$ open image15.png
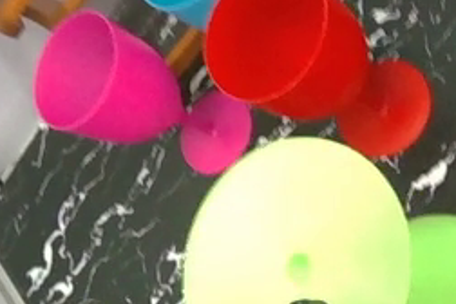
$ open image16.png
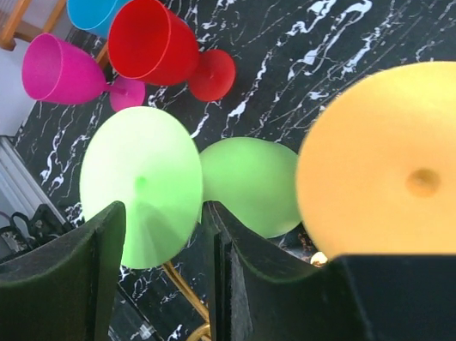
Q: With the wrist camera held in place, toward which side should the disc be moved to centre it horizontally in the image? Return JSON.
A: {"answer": "right"}
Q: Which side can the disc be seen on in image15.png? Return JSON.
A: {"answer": "right"}
